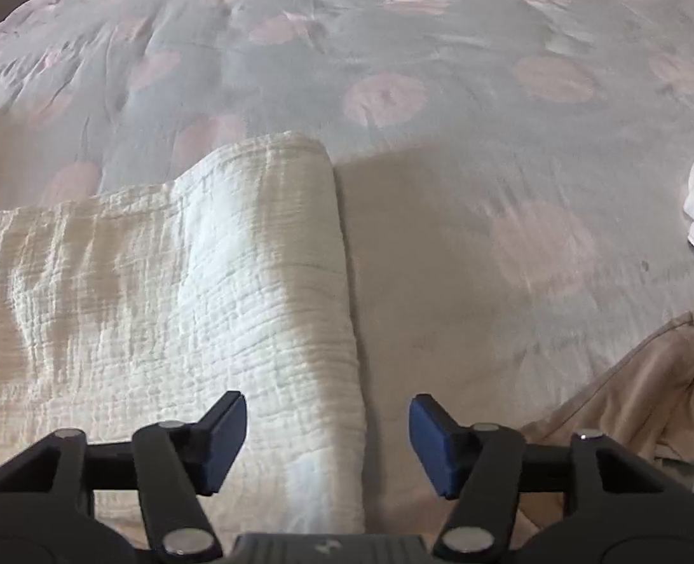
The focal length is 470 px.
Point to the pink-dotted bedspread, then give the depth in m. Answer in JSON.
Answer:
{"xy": [402, 53], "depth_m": 0.405}

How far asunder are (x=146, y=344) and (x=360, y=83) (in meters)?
0.28

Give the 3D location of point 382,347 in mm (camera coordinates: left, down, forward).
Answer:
(-20, 36, 264)

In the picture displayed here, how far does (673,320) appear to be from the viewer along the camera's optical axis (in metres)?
0.23

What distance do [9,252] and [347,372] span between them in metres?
0.27

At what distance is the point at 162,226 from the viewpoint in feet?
1.05

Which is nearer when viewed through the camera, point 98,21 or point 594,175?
point 594,175

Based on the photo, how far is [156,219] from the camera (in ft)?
1.06

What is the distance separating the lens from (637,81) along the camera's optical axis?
0.35 meters

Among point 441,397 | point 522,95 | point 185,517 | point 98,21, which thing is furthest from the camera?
point 98,21

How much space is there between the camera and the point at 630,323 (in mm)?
241

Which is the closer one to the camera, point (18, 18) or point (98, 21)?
point (98, 21)

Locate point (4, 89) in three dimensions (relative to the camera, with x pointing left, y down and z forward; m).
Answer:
(0.554, -0.318, 0.578)

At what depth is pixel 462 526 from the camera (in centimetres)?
6.1

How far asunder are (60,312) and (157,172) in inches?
5.86

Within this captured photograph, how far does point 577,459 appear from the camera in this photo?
7.8cm

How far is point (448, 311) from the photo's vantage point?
10.59 inches

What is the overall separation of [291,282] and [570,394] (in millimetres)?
162
